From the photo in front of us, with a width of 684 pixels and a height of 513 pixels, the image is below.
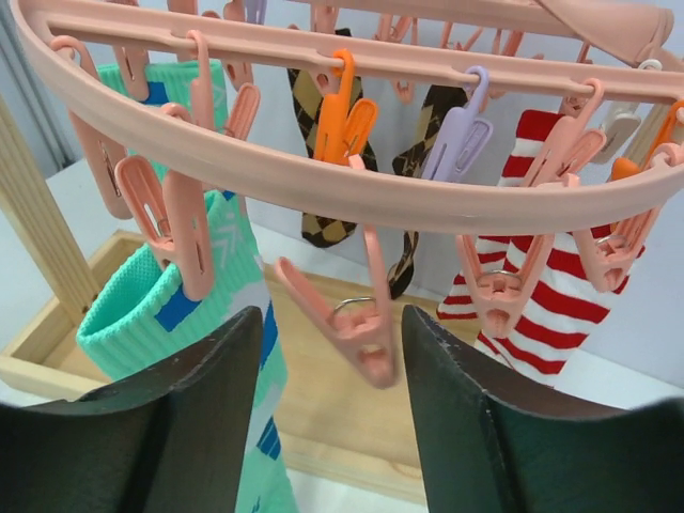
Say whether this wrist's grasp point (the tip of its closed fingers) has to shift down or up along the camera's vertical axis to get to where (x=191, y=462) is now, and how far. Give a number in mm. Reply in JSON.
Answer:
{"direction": "down", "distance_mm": 18}

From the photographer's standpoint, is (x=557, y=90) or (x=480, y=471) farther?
(x=557, y=90)

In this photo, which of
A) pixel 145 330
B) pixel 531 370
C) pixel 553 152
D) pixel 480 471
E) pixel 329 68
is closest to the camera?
pixel 480 471

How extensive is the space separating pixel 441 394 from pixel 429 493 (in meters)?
0.033

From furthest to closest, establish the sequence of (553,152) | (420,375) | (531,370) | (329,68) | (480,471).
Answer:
(531,370), (553,152), (329,68), (420,375), (480,471)

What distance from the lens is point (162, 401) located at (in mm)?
70

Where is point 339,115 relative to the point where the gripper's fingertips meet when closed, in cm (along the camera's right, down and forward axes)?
(0.2, -8.8, 4.8)

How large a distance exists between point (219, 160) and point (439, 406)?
0.082 metres

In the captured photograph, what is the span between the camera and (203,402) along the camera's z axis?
3.37 inches

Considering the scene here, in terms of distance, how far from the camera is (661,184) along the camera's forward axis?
0.127 m

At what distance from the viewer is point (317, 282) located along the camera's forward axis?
58.0 centimetres

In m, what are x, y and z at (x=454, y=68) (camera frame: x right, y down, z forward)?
(0.051, -0.087, 0.189)

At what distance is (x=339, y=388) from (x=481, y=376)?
0.444 m

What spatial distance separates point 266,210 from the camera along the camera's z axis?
684mm

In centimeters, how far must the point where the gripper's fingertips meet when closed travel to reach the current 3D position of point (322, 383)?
38.8

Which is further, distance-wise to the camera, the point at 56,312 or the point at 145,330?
the point at 56,312

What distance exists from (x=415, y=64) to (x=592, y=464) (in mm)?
180

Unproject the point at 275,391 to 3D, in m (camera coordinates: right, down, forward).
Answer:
(-0.045, 0.089, 0.282)

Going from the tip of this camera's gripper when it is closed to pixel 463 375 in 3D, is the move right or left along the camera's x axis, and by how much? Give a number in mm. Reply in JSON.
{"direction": "right", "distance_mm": 29}

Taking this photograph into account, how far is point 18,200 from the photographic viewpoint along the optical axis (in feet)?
1.334

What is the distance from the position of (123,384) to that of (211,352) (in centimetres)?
2.2

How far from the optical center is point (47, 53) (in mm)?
119

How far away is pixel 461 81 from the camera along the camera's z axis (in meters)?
0.187

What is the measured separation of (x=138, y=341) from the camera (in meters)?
0.154

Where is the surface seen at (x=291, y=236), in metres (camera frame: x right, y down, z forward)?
(-0.085, -0.039, 0.699)

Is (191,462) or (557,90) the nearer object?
(191,462)
